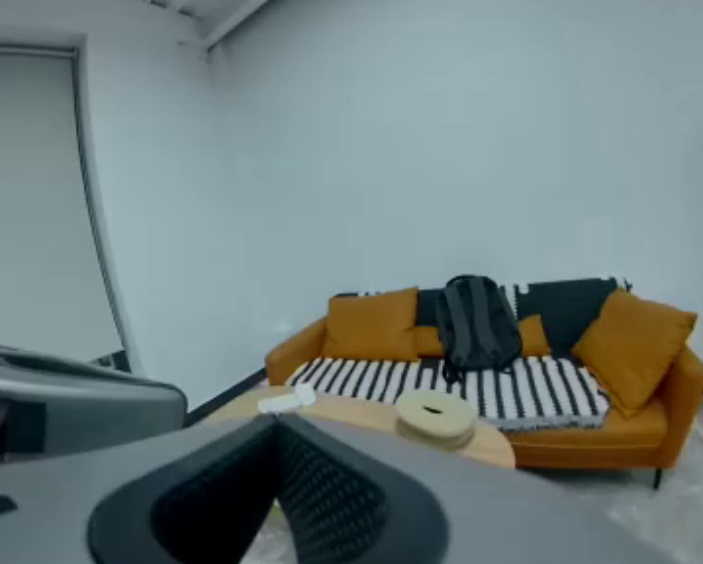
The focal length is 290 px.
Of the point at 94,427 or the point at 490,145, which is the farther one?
the point at 490,145

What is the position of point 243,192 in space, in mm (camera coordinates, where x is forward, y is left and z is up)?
(1973, 761, 655)

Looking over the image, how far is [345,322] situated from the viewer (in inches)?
63.76

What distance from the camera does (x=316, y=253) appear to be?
1855mm

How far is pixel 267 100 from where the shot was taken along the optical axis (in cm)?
173.6

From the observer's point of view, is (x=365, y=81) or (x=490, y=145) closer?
(x=490, y=145)

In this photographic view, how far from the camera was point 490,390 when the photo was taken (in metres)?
1.09

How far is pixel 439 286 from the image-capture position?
160.2 cm

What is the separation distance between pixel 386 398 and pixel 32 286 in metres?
1.80

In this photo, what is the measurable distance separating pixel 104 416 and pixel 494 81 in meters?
1.73

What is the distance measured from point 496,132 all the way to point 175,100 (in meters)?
1.93

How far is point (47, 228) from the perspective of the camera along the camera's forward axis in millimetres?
1010

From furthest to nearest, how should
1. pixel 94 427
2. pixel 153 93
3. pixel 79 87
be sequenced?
pixel 153 93 > pixel 79 87 > pixel 94 427

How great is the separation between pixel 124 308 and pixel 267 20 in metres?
2.13

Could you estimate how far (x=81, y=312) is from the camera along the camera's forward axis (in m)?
1.17

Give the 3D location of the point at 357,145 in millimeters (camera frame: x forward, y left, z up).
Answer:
(1599, -56, 766)

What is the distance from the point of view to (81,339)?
45.46 inches

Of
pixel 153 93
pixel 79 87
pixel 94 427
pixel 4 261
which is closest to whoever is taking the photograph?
pixel 94 427

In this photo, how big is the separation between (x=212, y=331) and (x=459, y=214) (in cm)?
162.7

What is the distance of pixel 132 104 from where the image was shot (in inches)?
50.02

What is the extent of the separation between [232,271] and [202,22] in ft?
6.65

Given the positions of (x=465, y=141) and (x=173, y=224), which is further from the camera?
(x=173, y=224)

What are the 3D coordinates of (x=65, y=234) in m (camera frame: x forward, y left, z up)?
(1.100, 1.520, 0.264)
